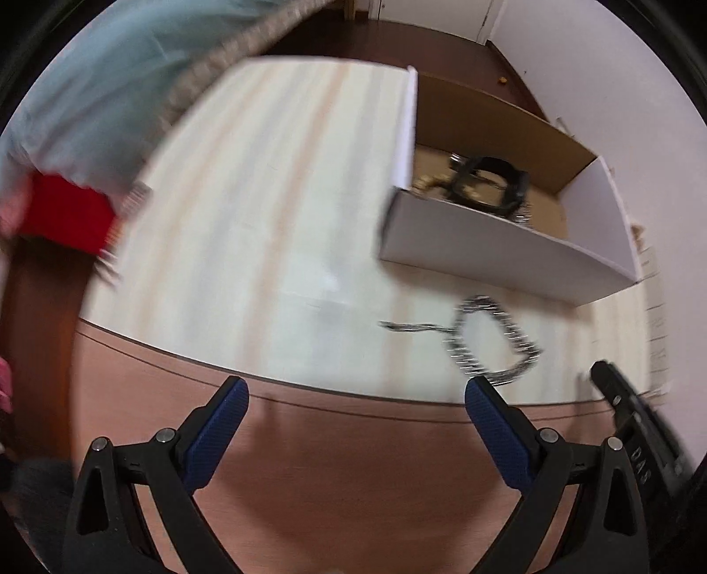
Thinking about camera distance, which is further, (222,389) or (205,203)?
(205,203)

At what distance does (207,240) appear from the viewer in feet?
0.533

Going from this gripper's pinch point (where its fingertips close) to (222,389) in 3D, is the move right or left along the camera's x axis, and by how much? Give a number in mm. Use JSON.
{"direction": "left", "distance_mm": 53}

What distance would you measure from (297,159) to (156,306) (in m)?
0.148

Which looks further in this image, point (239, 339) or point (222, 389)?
point (239, 339)

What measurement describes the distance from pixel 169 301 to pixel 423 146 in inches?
8.90

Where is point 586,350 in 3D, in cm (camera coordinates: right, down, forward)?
(19.3, 4.3, 16.3)

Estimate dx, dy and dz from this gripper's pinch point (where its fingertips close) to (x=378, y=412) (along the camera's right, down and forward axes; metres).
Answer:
(0.013, 0.029, 0.013)

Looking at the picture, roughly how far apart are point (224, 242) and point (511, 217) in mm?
214

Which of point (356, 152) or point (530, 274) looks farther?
point (356, 152)

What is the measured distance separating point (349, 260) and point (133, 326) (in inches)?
6.29

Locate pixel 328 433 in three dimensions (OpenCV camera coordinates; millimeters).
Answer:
(-15, 75, 139)

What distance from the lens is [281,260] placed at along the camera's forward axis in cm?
16.2

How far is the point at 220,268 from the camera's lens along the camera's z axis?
0.158 metres

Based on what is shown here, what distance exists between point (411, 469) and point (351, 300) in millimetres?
109

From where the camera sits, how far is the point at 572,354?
16.1 cm

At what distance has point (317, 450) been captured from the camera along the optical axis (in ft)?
0.444

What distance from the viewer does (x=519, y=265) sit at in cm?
13.4

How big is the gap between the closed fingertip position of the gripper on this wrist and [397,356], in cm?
3.3

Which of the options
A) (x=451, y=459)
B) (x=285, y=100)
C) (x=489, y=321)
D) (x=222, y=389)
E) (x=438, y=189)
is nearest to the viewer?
(x=222, y=389)

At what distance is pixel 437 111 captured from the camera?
0.160 meters

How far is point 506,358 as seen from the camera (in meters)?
0.156

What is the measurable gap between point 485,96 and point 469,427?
0.734 feet

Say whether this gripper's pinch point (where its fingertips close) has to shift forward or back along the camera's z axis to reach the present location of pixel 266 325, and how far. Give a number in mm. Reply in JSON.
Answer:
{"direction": "forward", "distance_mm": 21}

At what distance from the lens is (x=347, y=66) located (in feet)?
0.753

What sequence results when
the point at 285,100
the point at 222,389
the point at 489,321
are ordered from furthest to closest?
the point at 285,100, the point at 489,321, the point at 222,389

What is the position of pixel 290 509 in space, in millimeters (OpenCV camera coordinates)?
(-39, 126, 123)
